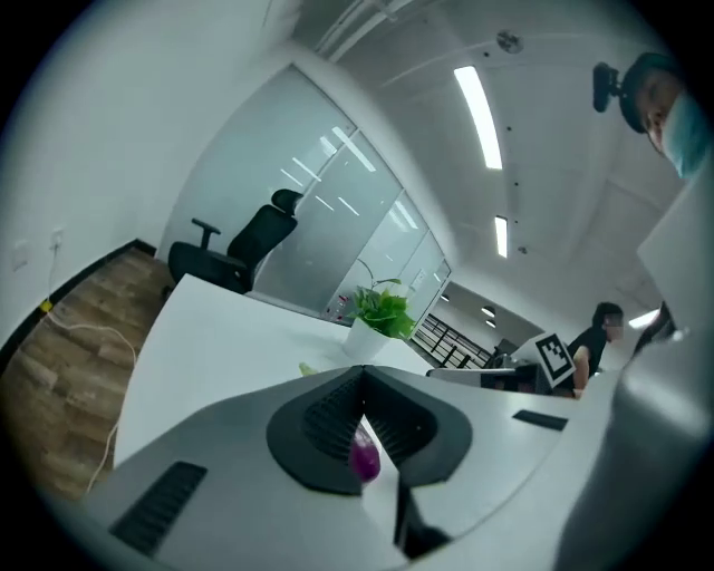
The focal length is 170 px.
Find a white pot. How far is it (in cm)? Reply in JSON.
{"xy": [363, 344], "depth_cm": 38.9}
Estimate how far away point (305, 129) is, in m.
1.37
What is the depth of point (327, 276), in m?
2.27
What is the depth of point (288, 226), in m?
1.08
